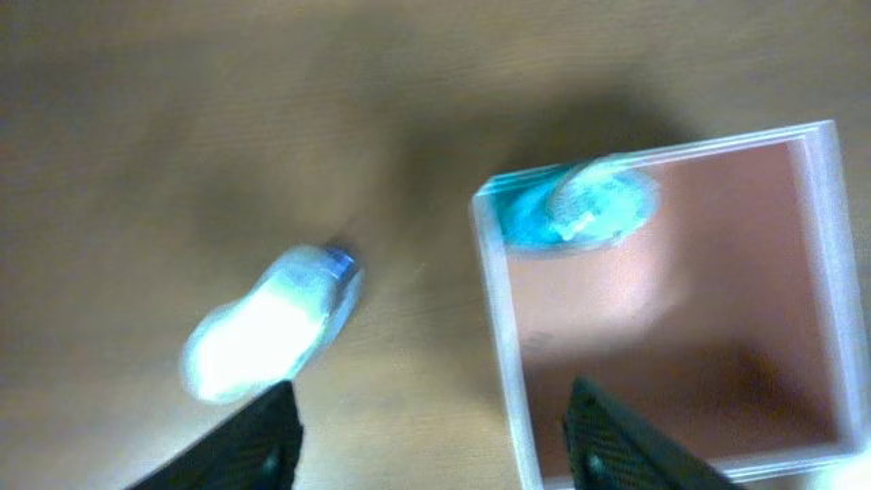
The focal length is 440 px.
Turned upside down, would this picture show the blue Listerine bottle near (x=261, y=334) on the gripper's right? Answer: Yes.
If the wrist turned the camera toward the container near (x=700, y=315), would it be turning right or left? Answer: Right.
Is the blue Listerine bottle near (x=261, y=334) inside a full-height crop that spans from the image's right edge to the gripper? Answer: No.
